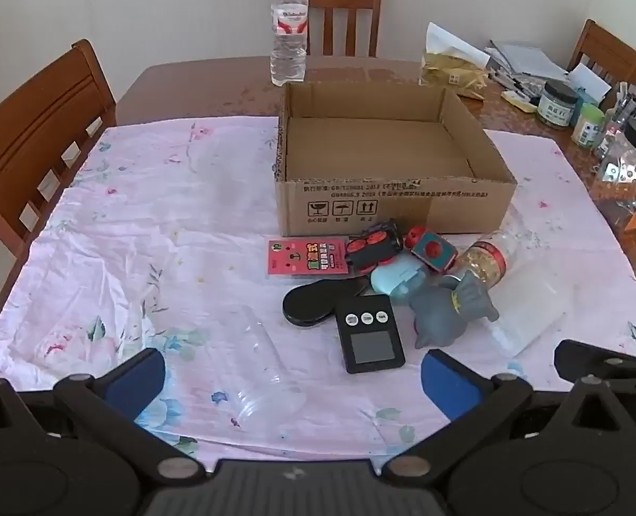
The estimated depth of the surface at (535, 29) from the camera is 49.2 inches.
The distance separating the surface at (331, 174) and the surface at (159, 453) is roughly 16.8 inches.
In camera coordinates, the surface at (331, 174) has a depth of 18.3 inches.
